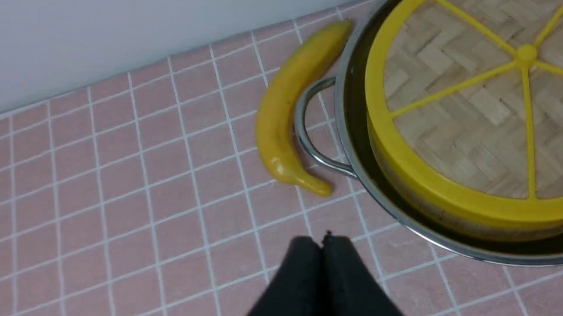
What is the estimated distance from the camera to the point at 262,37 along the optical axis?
1.848 feet

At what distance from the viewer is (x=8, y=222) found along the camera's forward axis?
571 millimetres

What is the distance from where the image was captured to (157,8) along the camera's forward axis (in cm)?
47.2

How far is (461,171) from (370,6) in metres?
0.24

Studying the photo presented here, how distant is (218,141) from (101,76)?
139mm

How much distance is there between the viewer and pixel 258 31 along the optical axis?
1.854ft

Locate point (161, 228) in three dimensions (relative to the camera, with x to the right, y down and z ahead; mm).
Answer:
(-116, 69, 518)

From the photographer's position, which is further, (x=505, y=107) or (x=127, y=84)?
(x=127, y=84)

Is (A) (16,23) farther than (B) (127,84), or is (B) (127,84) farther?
(B) (127,84)

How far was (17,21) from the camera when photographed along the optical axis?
0.46 metres

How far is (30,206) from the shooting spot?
0.57 meters

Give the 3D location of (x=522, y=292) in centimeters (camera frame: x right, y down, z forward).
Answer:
(19.0, 10.6, 40.7)

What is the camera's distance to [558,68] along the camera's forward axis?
35.8 cm

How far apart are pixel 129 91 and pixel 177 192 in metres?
0.14

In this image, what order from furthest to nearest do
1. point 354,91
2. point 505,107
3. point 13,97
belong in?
1. point 13,97
2. point 354,91
3. point 505,107

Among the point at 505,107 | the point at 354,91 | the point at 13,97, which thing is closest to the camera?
the point at 505,107

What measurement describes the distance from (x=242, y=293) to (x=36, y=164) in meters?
0.28

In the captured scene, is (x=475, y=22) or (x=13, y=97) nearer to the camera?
(x=475, y=22)

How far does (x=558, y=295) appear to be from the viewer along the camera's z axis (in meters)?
0.40

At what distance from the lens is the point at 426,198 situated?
0.38 metres

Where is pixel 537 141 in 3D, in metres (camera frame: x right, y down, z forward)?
(0.174, -0.011, 0.349)

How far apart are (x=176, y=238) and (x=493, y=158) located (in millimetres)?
300

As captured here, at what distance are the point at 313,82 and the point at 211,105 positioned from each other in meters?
0.11
